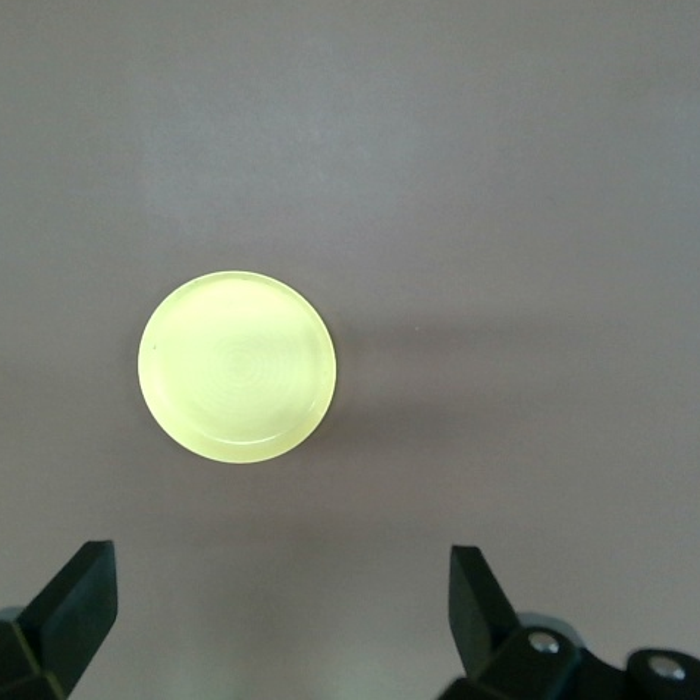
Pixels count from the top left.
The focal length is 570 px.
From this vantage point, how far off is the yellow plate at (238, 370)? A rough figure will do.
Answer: 54 centimeters
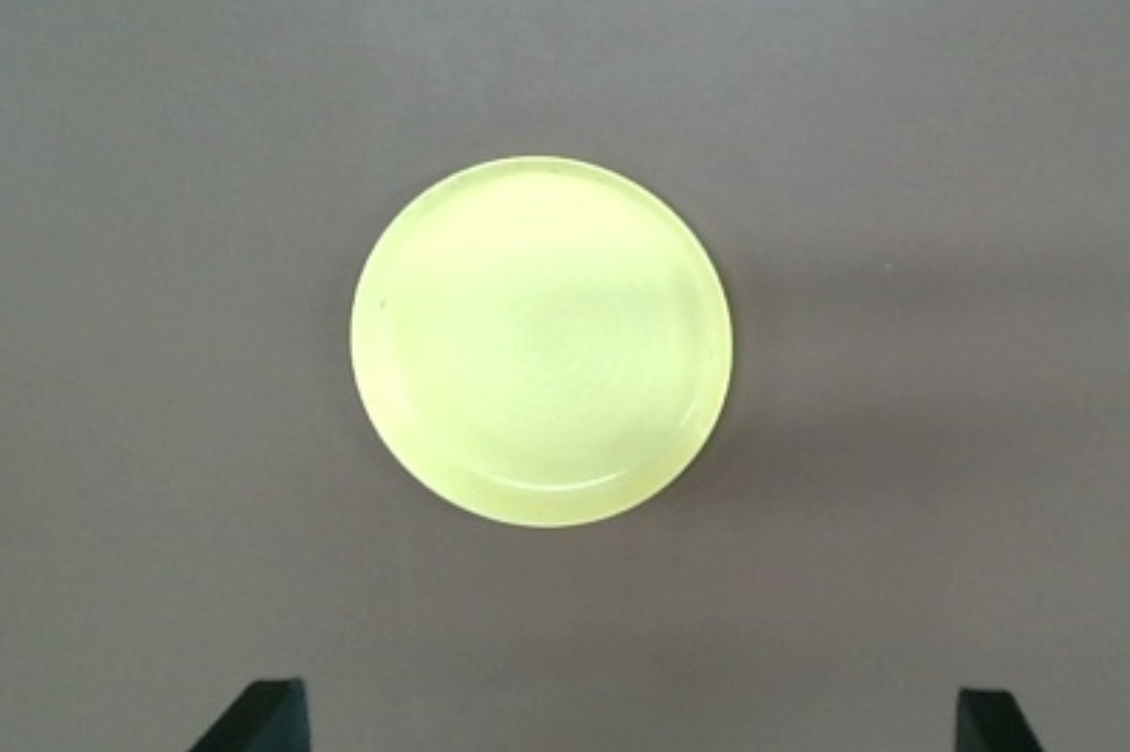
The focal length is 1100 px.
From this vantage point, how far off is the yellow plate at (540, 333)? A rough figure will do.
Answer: 55 centimeters
